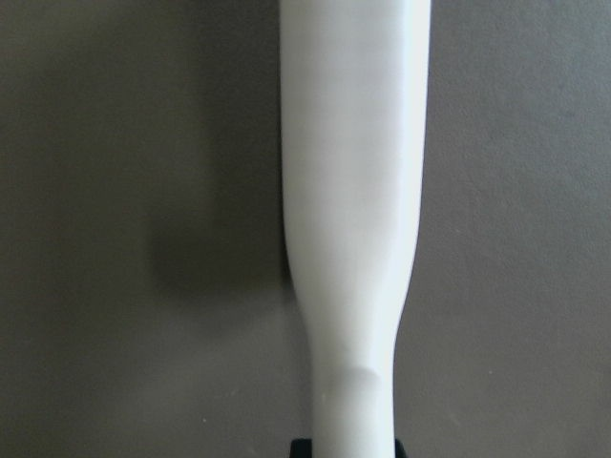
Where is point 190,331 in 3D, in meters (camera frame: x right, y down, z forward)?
(-0.050, 0.045, 0.192)

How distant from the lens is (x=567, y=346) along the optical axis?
7.53 inches

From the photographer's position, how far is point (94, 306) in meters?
0.19

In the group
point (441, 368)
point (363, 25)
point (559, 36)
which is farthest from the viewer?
point (441, 368)

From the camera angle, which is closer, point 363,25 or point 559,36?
point 363,25

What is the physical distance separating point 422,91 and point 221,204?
90 mm

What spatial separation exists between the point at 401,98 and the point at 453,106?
2.02 inches

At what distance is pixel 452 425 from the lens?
7.78 inches

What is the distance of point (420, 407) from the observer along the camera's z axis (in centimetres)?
19.6

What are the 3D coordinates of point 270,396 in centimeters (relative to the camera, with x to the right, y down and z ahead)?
(-1.6, 7.5, 19.6)

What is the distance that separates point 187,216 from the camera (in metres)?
0.18

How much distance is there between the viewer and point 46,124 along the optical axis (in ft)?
0.58

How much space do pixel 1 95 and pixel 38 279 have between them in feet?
0.25

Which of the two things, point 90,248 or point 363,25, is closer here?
point 363,25

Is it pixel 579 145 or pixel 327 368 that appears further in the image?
pixel 579 145

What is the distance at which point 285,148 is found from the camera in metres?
0.14

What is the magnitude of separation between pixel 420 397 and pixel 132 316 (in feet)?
0.43

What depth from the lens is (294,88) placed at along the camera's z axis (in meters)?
0.14

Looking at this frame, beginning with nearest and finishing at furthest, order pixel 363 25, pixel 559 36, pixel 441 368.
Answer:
pixel 363 25, pixel 559 36, pixel 441 368

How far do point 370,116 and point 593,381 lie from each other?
160mm

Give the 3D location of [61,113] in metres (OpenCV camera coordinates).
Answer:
(-0.098, -0.046, 0.177)

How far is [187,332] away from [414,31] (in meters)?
0.15

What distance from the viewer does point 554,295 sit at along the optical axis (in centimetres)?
18.8
